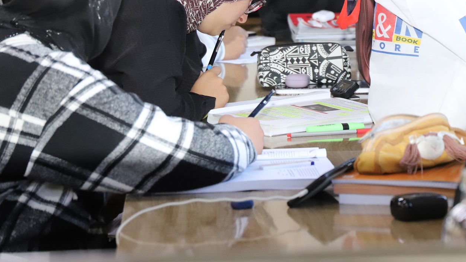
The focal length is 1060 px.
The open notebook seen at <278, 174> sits 6 ft from the camera.
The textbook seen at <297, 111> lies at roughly 7 ft from the camera.
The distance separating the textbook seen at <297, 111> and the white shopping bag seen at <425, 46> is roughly 1 ft.
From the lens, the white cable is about 6 ft away.
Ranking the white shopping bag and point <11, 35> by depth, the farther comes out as the white shopping bag.
